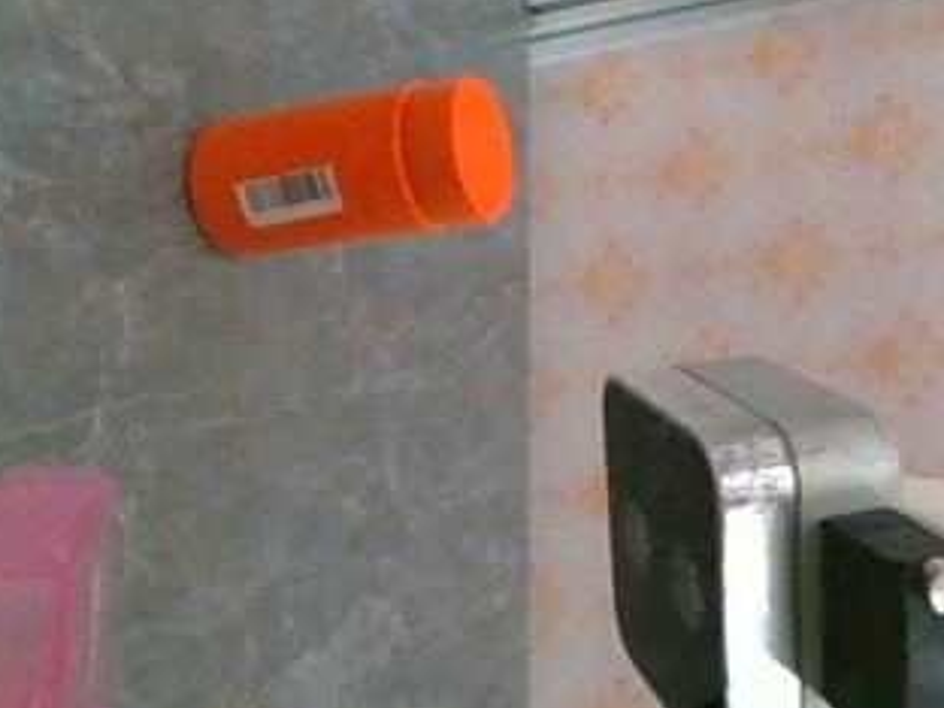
Operator: As the camera sees it, how much left or right, up or down, and forward or back does the orange bottle at pixel (400, 158) need to travel to get to the white barcode label at pixel (295, 195)? [millimetres] Positive means right and down and forward.
Robot: [-39, 10, 16]
Operator: The orange bottle wider than 100 millimeters? Write 1 for yes and 0 for no.
Robot: 0
